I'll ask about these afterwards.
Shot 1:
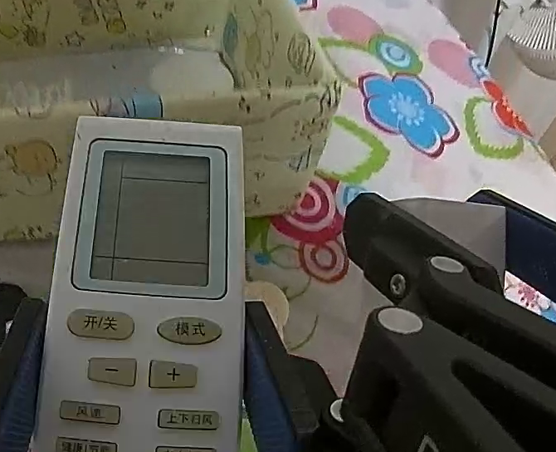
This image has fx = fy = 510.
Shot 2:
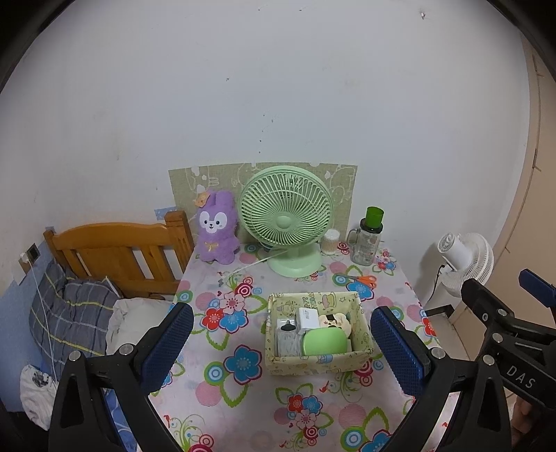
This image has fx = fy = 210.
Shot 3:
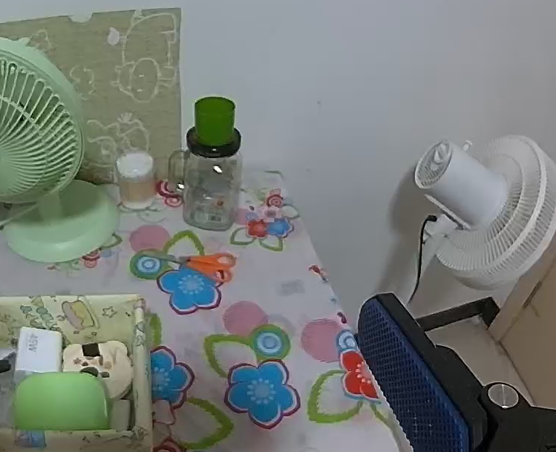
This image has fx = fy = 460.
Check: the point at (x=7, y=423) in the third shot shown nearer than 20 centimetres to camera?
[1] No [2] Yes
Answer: 1
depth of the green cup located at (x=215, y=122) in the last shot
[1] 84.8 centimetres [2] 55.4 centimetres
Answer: 2
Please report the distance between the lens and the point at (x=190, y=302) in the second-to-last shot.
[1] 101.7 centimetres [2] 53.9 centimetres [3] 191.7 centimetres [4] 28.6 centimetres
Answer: 2
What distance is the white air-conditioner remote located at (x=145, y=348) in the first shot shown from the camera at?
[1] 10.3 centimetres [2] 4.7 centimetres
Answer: 1
